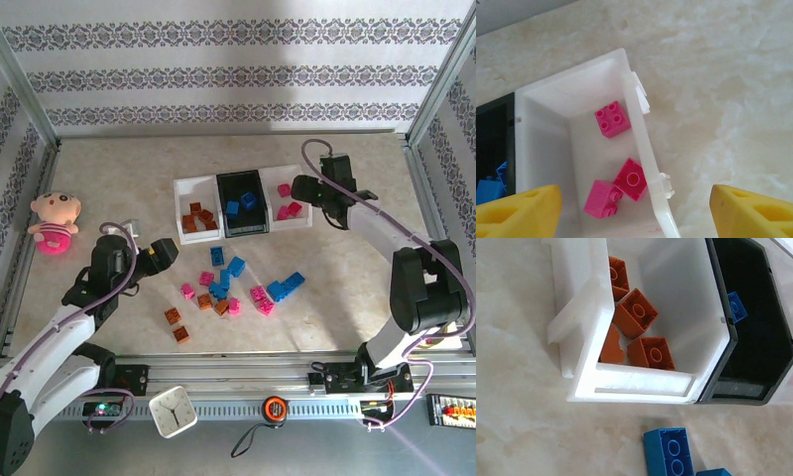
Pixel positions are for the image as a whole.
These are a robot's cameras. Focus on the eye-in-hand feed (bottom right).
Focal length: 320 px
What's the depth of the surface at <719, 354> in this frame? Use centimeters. 25.8
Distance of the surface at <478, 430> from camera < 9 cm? No
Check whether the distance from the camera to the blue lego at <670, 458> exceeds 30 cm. No
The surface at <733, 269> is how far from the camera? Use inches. 14.5
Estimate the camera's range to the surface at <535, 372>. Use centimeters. 22.8
